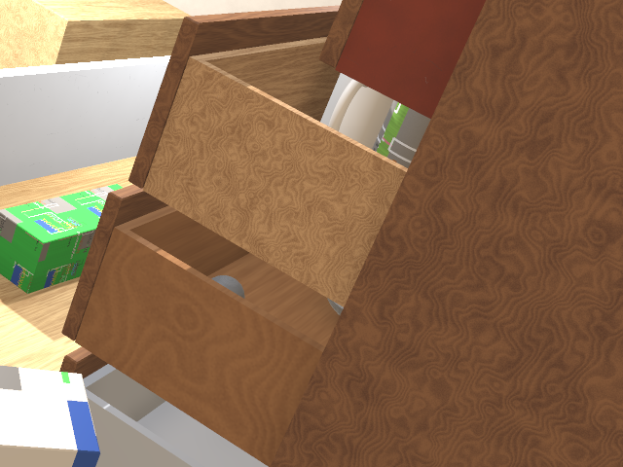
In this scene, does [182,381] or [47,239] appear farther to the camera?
[47,239]

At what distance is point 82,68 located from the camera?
134.3 cm

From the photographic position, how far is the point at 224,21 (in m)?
0.676

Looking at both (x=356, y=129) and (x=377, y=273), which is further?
(x=356, y=129)

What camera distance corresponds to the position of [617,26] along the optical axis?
52.9 centimetres

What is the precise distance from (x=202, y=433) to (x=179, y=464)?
20.3 cm

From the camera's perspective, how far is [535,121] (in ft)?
1.828

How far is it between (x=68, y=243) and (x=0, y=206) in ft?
0.582

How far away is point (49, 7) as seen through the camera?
2852 mm

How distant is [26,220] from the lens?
3.488 ft

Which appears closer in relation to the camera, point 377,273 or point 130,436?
point 377,273

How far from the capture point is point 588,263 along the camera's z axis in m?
0.564

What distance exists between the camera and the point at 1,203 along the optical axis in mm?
1211

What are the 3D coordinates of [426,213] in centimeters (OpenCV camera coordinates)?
(6.9, -1.2, 59.5)

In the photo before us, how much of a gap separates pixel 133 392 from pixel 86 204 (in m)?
0.343

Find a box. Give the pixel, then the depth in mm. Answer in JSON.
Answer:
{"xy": [50, 238], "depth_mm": 1048}

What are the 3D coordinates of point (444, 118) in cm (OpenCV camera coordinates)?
(7.7, -6.7, 57.8)

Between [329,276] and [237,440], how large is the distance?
148 millimetres
